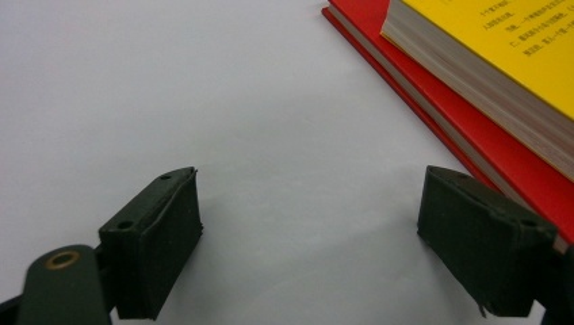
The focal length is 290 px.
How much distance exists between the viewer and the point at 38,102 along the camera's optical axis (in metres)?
0.130

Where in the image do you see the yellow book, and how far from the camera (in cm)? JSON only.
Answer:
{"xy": [502, 61], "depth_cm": 9.9}

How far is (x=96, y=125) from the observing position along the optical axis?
0.405 feet

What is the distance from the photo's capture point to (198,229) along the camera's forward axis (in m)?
0.099

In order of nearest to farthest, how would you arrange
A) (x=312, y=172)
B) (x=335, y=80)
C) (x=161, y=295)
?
(x=161, y=295) < (x=312, y=172) < (x=335, y=80)

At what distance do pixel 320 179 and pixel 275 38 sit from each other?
82 millimetres

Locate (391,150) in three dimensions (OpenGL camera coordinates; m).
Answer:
(0.042, 0.005, -0.118)

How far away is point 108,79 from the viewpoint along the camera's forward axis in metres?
0.136

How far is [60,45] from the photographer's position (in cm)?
14.8

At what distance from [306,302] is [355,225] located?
30 millimetres

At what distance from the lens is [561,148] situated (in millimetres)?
94

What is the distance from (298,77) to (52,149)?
0.108 m

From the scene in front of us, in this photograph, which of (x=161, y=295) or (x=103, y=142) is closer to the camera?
(x=161, y=295)

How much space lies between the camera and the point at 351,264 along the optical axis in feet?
0.316

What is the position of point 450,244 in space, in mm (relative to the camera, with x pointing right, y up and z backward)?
(42, -21, -76)

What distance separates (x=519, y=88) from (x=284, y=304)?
10.3 cm

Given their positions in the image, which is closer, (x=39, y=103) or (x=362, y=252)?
(x=362, y=252)

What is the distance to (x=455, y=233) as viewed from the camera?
0.074 m
